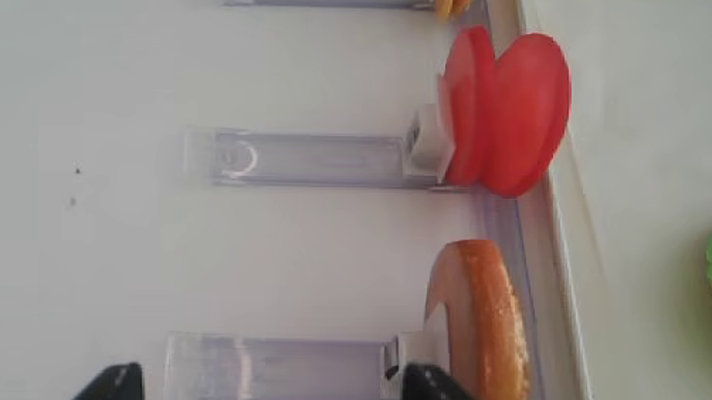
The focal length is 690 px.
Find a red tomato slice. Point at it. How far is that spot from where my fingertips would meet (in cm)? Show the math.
Where the fingertips would meet: at (272, 392), depth ≈ 12.1 cm
Red tomato slice: at (468, 77), depth ≈ 33.7 cm
Forward = object depth - fingertip depth = 33.7 - 12.1 = 21.6 cm
Right of the fingertips ≈ 9.6 cm
Down from the fingertips ≈ -10.3 cm
Distance = √(forward² + right² + down²) = √(21.6² + 9.6² + (-10.3)²) = 25.8 cm
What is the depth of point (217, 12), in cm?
45.4
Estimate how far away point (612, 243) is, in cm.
38.0
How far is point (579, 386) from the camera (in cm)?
33.5
